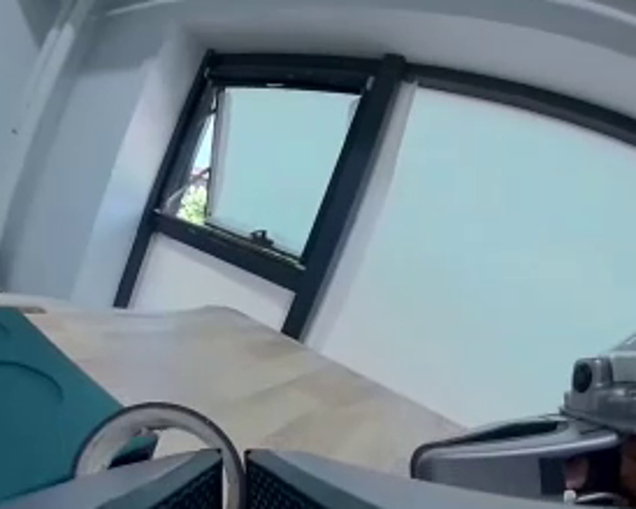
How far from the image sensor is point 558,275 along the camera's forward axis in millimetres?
1095

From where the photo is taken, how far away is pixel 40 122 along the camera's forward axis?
5.499 feet

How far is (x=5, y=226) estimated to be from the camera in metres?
1.744

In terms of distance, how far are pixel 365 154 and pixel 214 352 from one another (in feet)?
3.043

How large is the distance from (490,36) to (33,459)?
135.3 cm

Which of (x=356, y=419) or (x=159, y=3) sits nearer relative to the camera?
(x=356, y=419)

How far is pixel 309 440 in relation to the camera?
0.446 metres

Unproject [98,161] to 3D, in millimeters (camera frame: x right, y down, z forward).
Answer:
(-1005, -460, 1410)

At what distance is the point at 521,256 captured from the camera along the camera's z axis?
1145 millimetres

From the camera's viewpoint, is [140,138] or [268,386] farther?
[140,138]

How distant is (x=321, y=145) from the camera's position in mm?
1584

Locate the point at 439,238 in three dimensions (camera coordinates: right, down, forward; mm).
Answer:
(429, -59, 1243)

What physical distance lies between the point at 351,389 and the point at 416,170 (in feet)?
2.851

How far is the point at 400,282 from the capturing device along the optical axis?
49.87 inches

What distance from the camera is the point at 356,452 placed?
18.32 inches

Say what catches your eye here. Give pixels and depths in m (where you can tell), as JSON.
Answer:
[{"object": "teal box", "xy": [1, 403], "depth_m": 0.159}, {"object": "thin silver ring", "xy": [161, 438]}]

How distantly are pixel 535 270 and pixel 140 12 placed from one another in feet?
7.024
